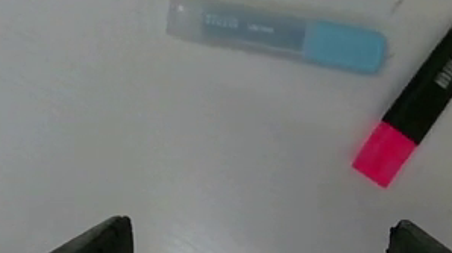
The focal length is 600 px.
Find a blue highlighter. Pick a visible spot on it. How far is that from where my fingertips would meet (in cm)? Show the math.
Where the fingertips would meet: at (258, 231), depth ~ 14.9 cm
Blue highlighter: at (340, 46), depth ~ 32.2 cm
Forward = object depth - fingertip depth = 32.2 - 14.9 = 17.3 cm
Right of the fingertips ~ 3.8 cm
Down from the fingertips ~ -7.8 cm
Straight-line distance = sqrt(forward**2 + right**2 + down**2) = sqrt(17.3**2 + 3.8**2 + (-7.8)**2) = 19.4 cm
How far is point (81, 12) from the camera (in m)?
0.314
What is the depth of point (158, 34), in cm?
32.2
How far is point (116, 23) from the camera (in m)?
0.318
